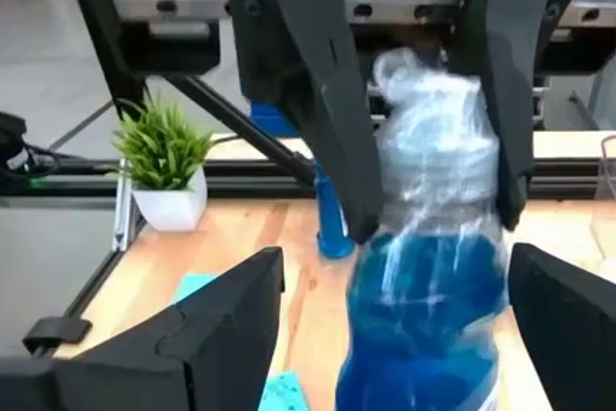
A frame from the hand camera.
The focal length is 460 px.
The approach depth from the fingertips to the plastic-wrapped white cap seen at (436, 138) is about 0.011 m.
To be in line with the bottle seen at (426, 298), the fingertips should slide 0.007 m to the right.
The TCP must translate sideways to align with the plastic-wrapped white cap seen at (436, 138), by 0.010 m to the right.
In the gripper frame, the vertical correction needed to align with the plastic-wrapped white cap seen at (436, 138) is 0.028 m up.
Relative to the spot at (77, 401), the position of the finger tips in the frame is higher.
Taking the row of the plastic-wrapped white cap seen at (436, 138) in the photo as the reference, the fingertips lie below it.
